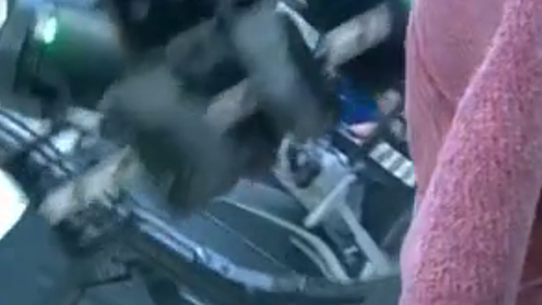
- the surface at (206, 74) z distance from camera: 28.2 centimeters
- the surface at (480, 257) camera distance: 6.7 centimeters
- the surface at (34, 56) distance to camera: 27.7 centimeters
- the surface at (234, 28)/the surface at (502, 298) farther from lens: the surface at (234, 28)
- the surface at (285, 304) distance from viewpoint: 60.6 centimeters
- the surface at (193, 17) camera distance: 28.3 centimeters
